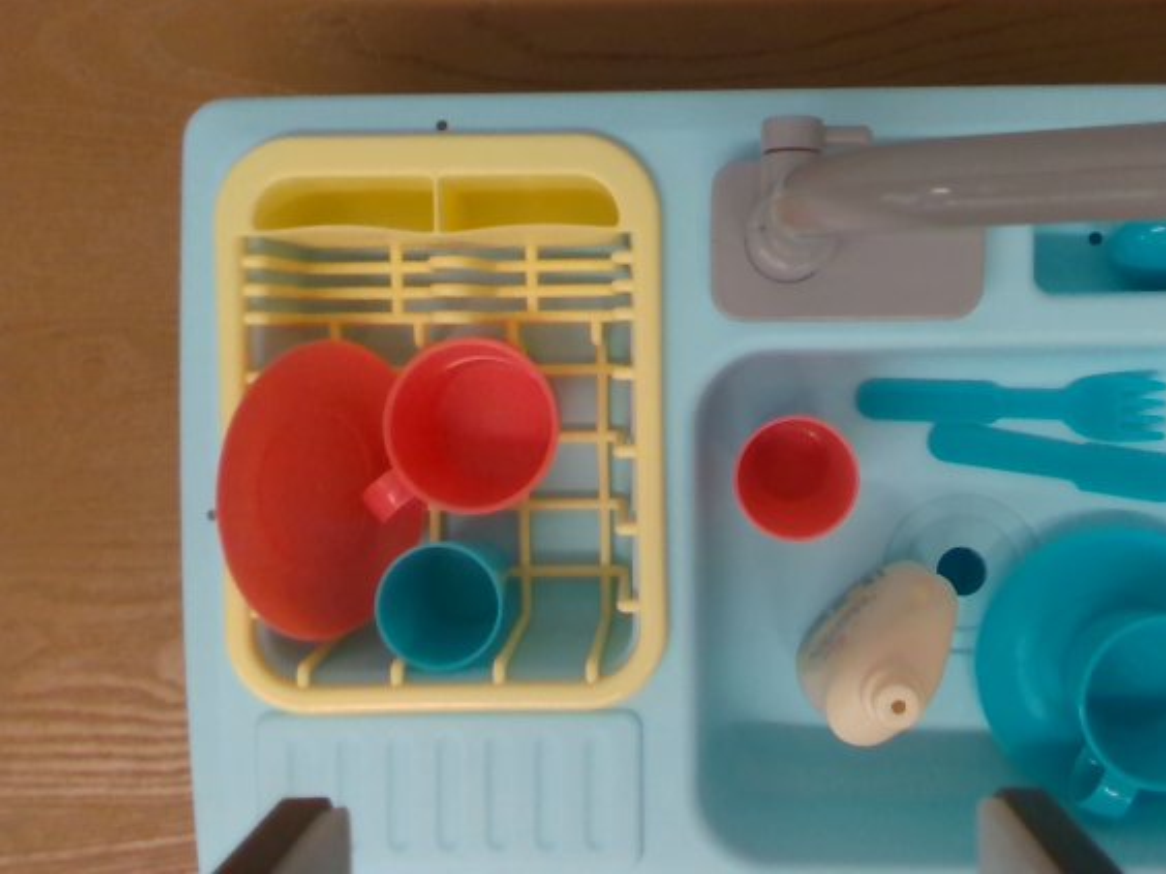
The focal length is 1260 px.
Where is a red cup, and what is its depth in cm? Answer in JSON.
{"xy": [796, 478], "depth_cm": 46.2}
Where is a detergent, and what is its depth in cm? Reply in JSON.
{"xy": [881, 643], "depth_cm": 39.1}
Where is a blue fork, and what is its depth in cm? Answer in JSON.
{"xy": [1018, 399], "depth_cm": 45.7}
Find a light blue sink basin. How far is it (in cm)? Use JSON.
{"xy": [755, 773], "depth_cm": 45.2}
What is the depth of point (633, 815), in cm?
40.5
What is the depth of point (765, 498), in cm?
45.3
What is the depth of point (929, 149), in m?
0.238
